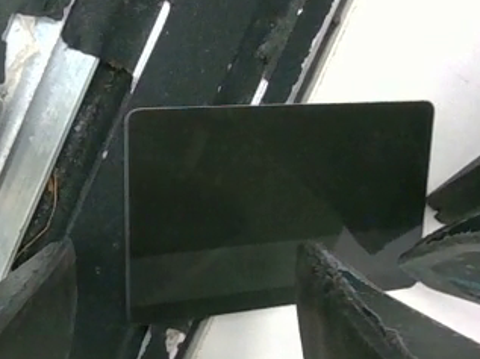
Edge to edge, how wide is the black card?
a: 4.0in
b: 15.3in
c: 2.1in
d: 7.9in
c
